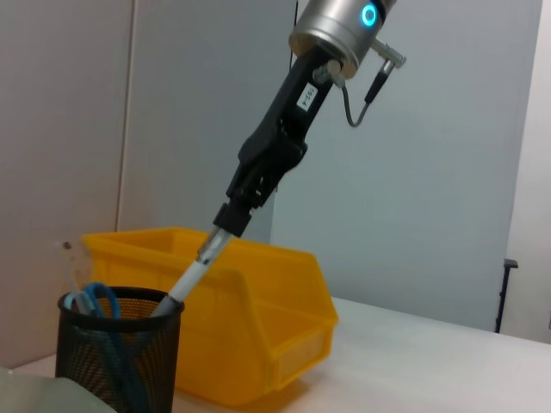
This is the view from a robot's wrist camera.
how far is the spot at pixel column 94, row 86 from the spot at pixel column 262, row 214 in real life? Approximately 430 millimetres.
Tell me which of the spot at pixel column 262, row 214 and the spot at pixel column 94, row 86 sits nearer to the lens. The spot at pixel column 94, row 86.
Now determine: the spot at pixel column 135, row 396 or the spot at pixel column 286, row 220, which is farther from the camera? The spot at pixel column 286, row 220.
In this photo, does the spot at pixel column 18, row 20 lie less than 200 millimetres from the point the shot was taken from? No.
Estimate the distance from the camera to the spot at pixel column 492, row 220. Approximately 859 millimetres.
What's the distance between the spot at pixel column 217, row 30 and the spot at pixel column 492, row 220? Approximately 527 millimetres.
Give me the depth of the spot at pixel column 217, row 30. Approximately 699 millimetres.
